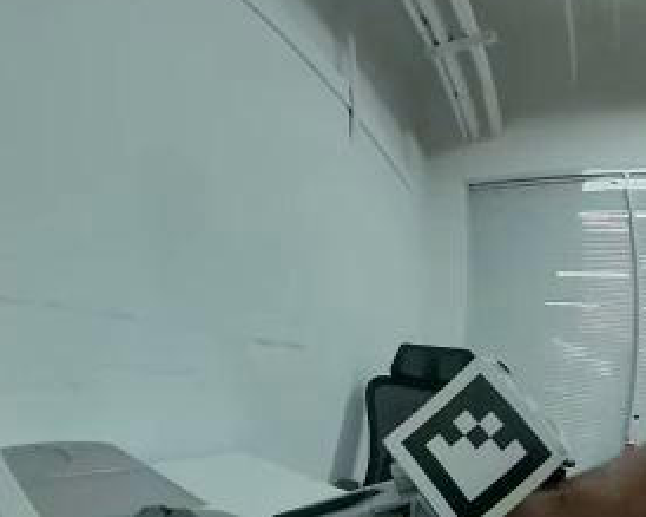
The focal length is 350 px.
How much distance separates the camera from point 272,105? Tell me briefly.
Depth: 1163 mm.
How much distance separates the camera from point 31,83? Tell me briefly.
Depth: 488 mm.
How much distance separates the camera from point 295,286? Tell me briefly.
Depth: 1166 mm.
How much distance separates the camera from point 31,72? Tell me briefly.
Depth: 490 mm.
How much distance separates the camera from point 119,291? Tell me briefly.
Depth: 605 mm.
How much distance separates the camera from point 366,381? Tell me briefly.
Depth: 1653 mm.
